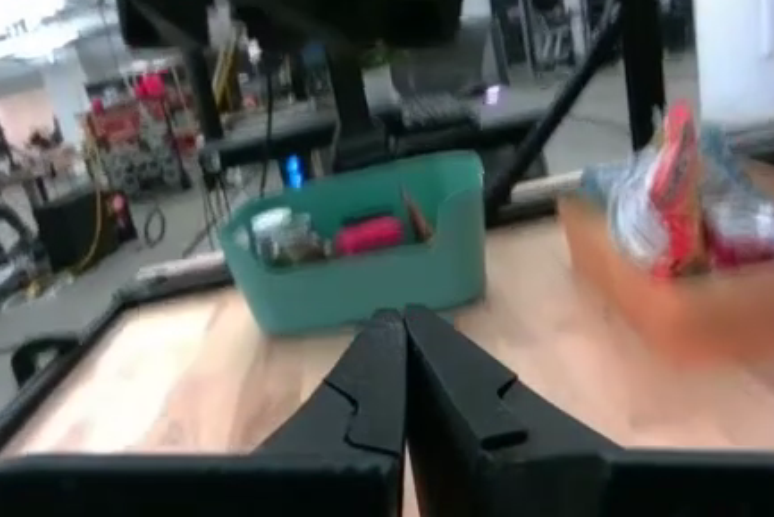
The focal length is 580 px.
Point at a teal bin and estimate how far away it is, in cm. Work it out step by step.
Pixel: (313, 296)
Opposite edges: (230, 268), (484, 223)
Apparent size = √((484 − 230)² + (268 − 223)²) = 258 px
Real size ≈ 24.8 cm
Distance = focal length × real size / apparent size = 580 × 24.8 / 258 = 55.8 cm
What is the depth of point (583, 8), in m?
4.283
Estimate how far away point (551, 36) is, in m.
4.375
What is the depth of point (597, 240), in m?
0.490
